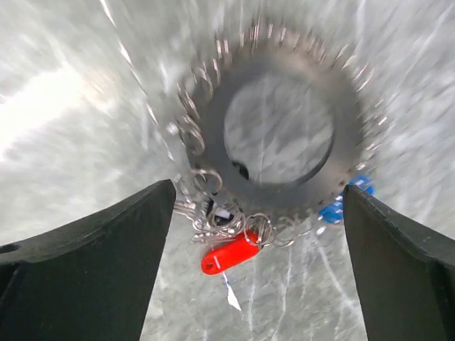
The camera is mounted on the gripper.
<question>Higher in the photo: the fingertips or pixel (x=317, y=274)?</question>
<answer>The fingertips</answer>
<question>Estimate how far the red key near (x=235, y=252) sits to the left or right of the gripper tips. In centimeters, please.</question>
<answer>Left by 2.1 centimeters</answer>
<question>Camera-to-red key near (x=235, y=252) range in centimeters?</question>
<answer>25.7 centimeters</answer>
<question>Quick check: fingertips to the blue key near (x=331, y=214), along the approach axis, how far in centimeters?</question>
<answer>5.6 centimeters</answer>
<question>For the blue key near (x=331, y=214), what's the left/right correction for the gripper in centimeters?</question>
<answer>Right by 5.4 centimeters</answer>
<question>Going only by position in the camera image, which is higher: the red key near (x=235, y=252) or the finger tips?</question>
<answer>The finger tips</answer>
